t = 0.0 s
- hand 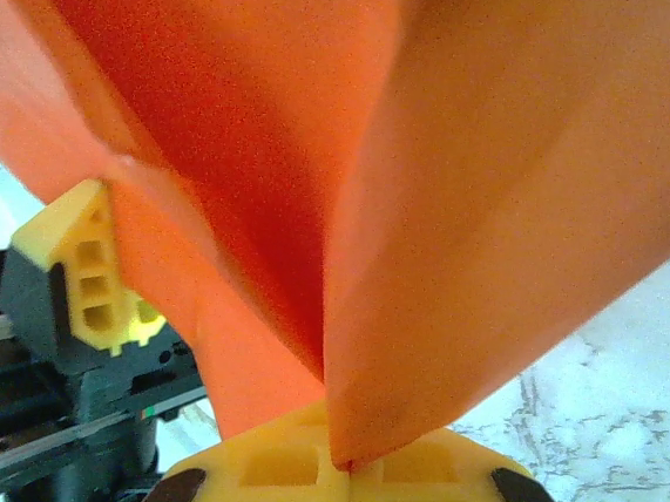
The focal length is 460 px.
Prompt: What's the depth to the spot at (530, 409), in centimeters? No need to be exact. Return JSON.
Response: {"estimate_cm": 13}

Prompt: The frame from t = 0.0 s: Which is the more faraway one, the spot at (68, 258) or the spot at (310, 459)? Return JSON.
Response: {"estimate": "spot at (68, 258)"}

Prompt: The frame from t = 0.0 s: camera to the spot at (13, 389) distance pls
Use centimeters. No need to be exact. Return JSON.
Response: {"estimate_cm": 18}

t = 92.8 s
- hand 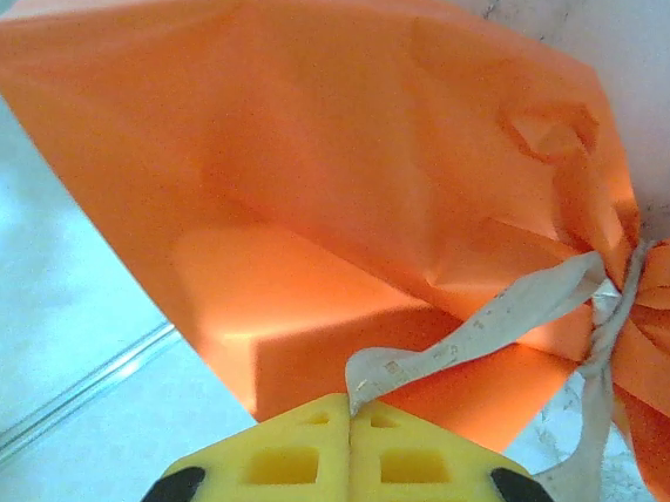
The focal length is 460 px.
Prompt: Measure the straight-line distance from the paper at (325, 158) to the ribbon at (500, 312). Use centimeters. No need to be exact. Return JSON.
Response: {"estimate_cm": 6}

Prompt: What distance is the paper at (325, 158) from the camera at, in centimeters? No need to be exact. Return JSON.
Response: {"estimate_cm": 13}

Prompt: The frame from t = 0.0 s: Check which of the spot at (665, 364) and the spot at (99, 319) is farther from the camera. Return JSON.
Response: {"estimate": "spot at (99, 319)"}

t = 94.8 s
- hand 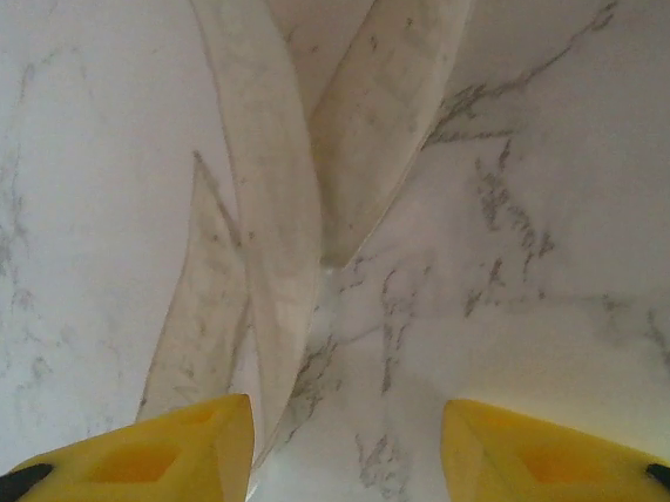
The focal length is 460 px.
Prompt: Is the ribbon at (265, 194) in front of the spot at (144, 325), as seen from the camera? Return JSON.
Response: {"estimate": true}

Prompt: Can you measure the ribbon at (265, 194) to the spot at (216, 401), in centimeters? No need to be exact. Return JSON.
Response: {"estimate_cm": 5}

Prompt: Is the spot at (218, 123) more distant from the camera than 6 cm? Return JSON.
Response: {"estimate": true}

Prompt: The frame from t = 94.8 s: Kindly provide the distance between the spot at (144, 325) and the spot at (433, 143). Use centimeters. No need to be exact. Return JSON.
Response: {"estimate_cm": 12}

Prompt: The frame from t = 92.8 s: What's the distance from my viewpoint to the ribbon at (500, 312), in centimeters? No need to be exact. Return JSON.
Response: {"estimate_cm": 12}

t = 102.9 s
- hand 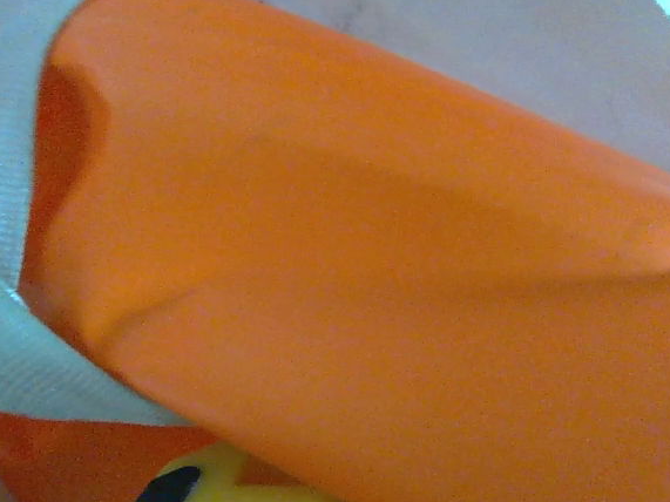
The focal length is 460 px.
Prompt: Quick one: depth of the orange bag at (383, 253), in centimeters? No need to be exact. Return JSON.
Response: {"estimate_cm": 8}

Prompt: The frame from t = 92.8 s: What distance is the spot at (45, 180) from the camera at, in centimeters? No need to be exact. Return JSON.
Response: {"estimate_cm": 50}

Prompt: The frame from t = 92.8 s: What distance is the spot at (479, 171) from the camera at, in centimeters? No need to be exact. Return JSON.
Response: {"estimate_cm": 13}

